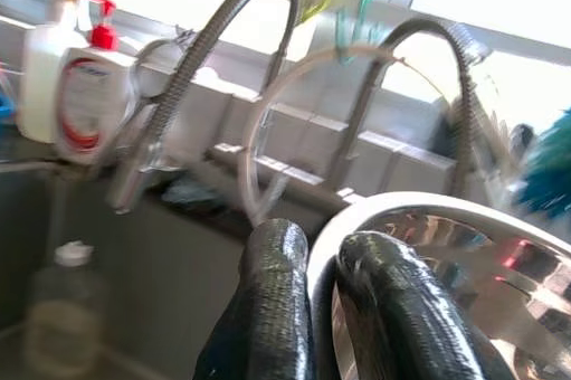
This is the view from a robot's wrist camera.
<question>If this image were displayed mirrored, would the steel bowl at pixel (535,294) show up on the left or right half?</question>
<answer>left</answer>
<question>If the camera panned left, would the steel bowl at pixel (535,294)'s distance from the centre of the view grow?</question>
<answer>yes</answer>
